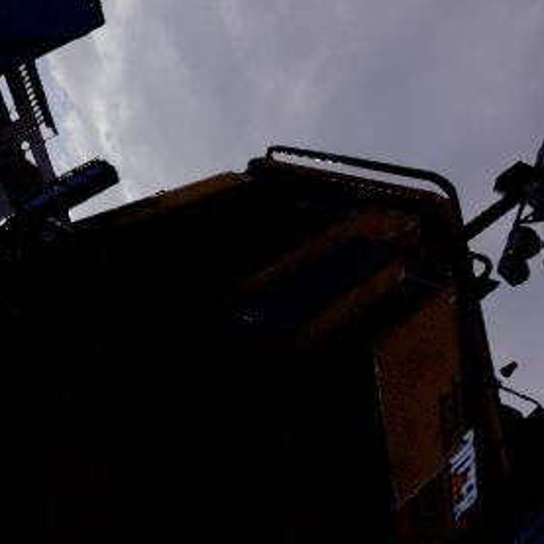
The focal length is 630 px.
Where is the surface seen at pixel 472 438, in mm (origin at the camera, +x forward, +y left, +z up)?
(3517, -1102, -946)

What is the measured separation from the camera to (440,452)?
2564 millimetres

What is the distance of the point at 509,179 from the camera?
1207 centimetres

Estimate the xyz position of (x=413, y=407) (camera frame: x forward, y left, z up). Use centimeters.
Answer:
(233, -52, -51)

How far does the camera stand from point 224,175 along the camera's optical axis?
11.2 ft

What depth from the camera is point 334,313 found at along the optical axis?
1822mm

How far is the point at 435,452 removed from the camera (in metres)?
2.53

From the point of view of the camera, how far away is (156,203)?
3.19 metres

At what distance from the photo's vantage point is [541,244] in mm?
11736

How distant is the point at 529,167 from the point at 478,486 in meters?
9.65

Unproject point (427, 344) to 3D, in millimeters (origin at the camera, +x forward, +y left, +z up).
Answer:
(2259, -537, -271)

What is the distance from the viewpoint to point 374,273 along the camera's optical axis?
1.89m

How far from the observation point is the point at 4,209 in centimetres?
3373
